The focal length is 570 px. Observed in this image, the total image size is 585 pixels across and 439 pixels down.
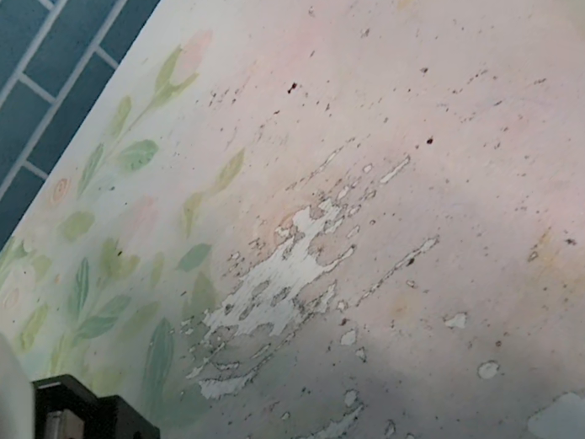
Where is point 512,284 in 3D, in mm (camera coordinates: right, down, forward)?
(80, 23, 207)

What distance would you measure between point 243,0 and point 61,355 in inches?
10.53

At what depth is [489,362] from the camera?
0.197 m

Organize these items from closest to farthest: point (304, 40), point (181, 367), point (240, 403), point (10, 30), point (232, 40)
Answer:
point (240, 403) < point (181, 367) < point (304, 40) < point (232, 40) < point (10, 30)

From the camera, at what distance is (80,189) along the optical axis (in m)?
0.486

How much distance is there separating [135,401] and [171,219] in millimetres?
114

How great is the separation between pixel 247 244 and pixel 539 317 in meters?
0.164

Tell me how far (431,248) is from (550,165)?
52mm

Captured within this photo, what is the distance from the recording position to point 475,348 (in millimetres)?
203

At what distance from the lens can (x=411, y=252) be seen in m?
0.243

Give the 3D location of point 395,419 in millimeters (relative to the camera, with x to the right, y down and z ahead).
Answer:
(40, 72, 208)

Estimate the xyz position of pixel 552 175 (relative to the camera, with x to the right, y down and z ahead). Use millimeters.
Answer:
(98, -13, 221)

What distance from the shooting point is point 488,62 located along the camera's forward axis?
0.270 m

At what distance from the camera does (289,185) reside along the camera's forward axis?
0.316 meters

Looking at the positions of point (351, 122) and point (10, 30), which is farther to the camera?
point (10, 30)

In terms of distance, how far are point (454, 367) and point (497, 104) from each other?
0.363 ft

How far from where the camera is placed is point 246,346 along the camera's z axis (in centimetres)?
27.7

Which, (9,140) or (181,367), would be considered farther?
(9,140)

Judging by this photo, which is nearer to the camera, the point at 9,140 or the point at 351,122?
the point at 351,122

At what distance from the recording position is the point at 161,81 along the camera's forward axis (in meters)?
0.477

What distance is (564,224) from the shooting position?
0.208 meters

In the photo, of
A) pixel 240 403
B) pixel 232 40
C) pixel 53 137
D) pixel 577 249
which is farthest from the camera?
pixel 53 137

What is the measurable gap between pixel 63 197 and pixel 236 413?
31.1 centimetres
